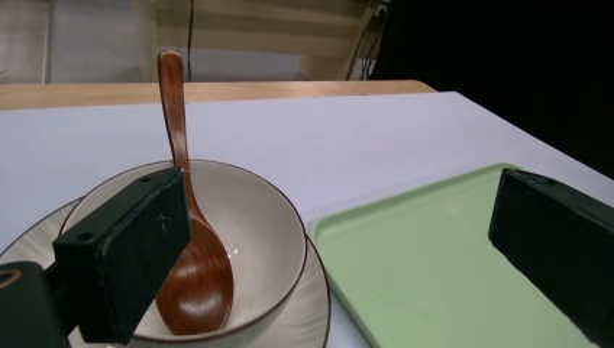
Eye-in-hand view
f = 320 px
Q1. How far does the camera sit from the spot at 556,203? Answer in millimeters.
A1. Looks like 72 mm.

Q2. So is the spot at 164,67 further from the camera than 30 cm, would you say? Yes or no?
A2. no

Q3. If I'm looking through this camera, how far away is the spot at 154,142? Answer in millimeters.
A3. Maybe 319 mm.

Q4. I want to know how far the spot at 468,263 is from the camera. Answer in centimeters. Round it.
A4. It's roughly 29 cm from the lens.

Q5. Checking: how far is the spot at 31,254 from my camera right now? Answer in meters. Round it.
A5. The camera is 0.18 m from the spot at 31,254.

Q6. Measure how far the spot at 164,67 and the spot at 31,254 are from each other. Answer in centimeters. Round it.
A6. My estimate is 14 cm.

